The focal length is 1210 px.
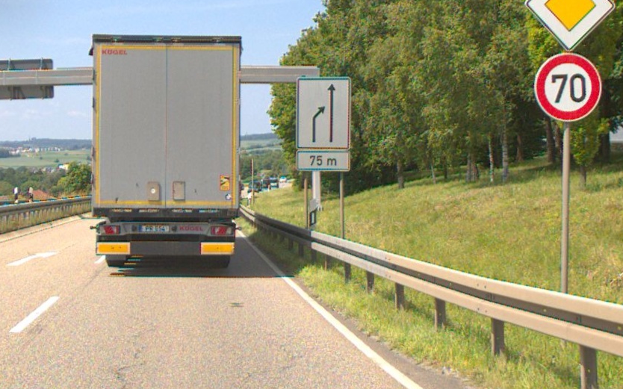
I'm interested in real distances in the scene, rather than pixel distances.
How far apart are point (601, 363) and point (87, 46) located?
13.2 m

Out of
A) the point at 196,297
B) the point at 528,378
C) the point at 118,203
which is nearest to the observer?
the point at 528,378

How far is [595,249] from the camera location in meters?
19.4

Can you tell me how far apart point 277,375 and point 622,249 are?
34.2 ft

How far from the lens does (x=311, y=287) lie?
61.7 ft

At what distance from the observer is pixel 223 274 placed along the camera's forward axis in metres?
21.8

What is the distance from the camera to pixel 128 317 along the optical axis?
14205 mm

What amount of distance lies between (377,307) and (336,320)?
65 centimetres

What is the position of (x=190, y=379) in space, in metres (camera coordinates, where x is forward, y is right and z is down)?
(9.65, -0.97, 1.42)

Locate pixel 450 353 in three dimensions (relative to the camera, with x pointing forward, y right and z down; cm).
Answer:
(1083, 122, 134)

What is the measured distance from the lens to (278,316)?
14685 millimetres

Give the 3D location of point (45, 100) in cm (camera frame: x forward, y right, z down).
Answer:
(5542, -1240, -418)

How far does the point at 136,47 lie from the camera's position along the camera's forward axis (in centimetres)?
1982

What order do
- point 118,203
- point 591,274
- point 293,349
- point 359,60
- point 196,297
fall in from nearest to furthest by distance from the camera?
point 293,349, point 196,297, point 591,274, point 118,203, point 359,60

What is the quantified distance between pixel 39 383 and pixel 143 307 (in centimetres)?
609

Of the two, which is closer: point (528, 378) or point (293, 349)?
point (528, 378)

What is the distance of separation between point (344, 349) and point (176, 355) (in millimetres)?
1634

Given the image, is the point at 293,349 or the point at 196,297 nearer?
the point at 293,349

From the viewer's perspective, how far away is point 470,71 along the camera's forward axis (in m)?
38.6

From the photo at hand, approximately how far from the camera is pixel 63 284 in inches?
747

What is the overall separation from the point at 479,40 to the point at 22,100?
23.0m

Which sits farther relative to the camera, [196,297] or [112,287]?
[112,287]

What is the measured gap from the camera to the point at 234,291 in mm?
18155
